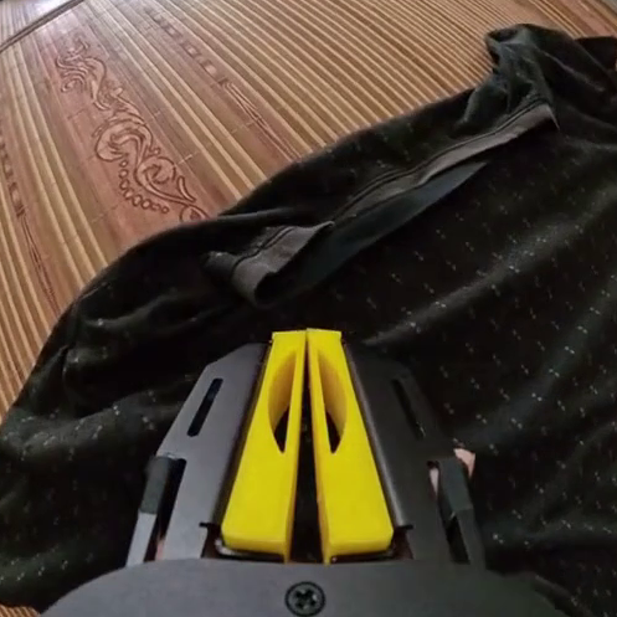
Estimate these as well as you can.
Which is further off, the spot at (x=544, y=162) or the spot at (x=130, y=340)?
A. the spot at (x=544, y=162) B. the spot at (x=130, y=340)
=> A
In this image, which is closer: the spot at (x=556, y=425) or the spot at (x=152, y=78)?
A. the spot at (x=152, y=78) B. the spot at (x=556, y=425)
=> B
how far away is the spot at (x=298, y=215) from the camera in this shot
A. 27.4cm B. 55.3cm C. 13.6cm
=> A
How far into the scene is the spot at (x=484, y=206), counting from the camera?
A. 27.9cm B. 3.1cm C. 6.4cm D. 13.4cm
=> A
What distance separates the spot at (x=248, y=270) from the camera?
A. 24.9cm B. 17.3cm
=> A
